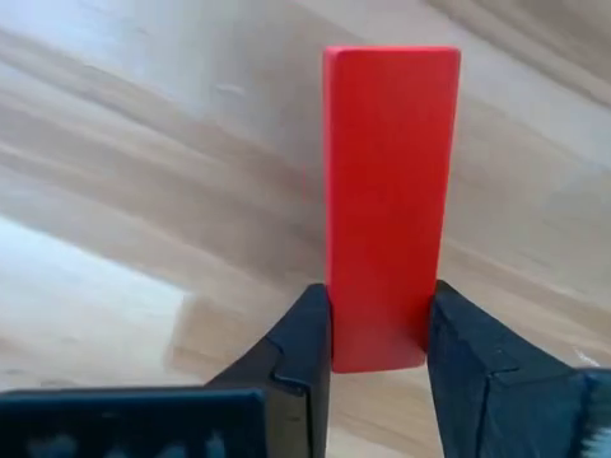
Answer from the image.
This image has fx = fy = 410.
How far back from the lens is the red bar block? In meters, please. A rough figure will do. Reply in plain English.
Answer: Looking through the camera, the red bar block is about 0.08 metres away.
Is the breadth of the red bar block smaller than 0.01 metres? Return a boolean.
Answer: false
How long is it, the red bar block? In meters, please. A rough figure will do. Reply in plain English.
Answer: In real life, the red bar block is about 0.07 metres long.
